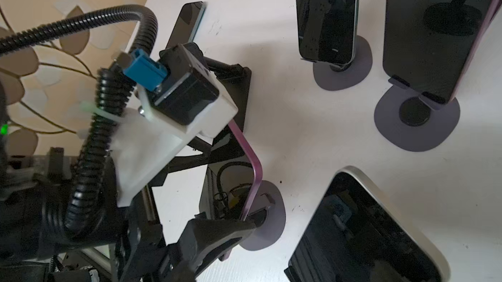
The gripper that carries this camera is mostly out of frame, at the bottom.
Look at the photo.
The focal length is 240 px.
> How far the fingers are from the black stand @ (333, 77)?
0.287 m
